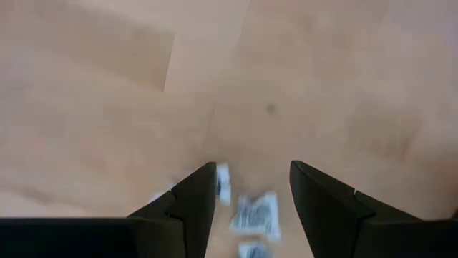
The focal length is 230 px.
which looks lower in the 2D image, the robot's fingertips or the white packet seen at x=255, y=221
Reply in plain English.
The white packet seen at x=255, y=221 is lower in the 2D image.

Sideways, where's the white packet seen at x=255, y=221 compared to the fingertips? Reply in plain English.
The left/right gap between the gripper fingers and the white packet seen at x=255, y=221 measures 1.1 cm to the right.

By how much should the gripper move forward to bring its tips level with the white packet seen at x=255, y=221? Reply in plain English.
In the gripper's forward direction, the gap from the tips to the white packet seen at x=255, y=221 measures 7.5 cm.

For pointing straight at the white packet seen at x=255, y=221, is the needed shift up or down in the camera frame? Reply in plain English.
Pointing the TCP at the white packet seen at x=255, y=221 means moving it in the image down.

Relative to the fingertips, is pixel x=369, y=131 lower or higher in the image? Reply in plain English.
In the image, pixel x=369, y=131 appears higher than the fingertips.

